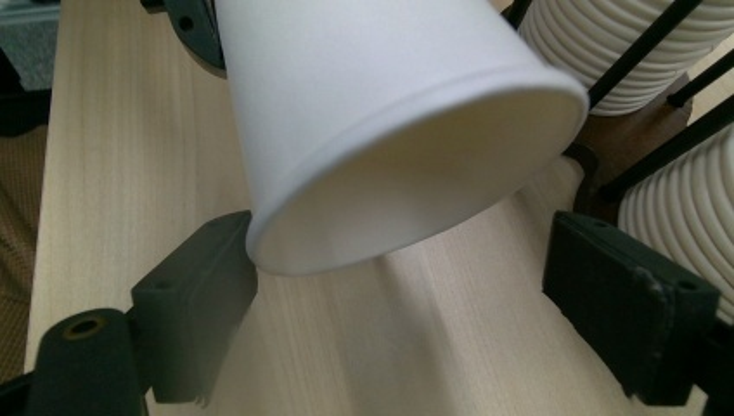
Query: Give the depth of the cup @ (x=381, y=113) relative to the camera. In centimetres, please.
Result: It's 4.8 cm away.
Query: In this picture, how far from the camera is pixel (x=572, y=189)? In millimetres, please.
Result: It's roughly 174 mm from the lens.
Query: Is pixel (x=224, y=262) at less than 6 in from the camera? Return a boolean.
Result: True
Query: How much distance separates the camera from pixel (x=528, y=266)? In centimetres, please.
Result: It's roughly 15.7 cm from the lens.
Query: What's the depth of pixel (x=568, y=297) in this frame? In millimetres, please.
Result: About 85 mm.
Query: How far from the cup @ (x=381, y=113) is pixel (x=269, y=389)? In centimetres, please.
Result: 11.8 cm
